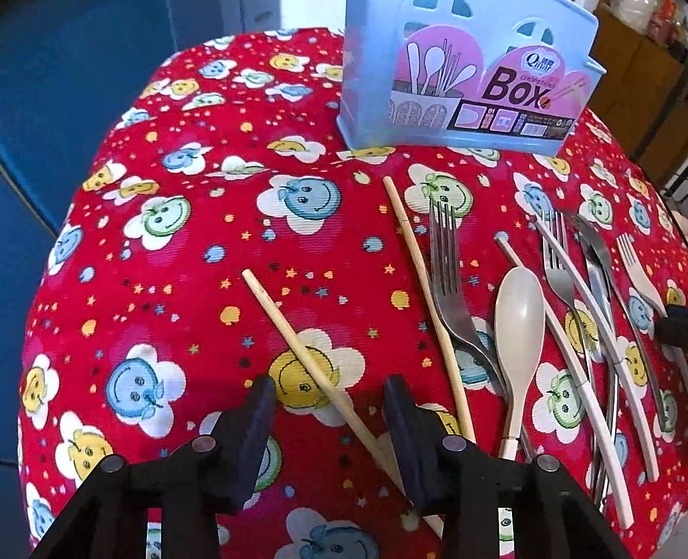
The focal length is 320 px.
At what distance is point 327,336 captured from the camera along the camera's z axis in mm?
127

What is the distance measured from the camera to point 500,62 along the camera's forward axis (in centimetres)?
13.3

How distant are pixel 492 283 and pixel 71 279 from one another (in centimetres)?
22.0

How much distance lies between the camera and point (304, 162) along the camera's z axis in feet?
0.615

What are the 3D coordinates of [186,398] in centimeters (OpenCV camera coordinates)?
(-6.2, 4.6, 10.9)

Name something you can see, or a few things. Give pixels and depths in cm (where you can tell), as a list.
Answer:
- beige spoon (519, 319): 12.8 cm
- blue cabinet (29, 101)
- blue utensil box (443, 55): 13.1 cm
- wooden chopstick (304, 357): 12.0 cm

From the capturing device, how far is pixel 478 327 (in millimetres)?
136

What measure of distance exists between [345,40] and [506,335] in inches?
7.42

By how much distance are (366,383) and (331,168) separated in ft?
0.362

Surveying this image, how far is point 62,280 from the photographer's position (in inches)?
4.95

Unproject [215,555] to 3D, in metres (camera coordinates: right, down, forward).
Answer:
(-0.025, 0.055, 0.042)

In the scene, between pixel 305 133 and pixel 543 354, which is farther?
pixel 305 133

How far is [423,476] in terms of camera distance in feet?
0.211

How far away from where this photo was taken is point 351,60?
0.159 metres

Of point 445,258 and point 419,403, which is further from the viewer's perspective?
point 445,258

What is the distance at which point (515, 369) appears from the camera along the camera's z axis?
0.117 m

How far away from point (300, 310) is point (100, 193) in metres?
0.163
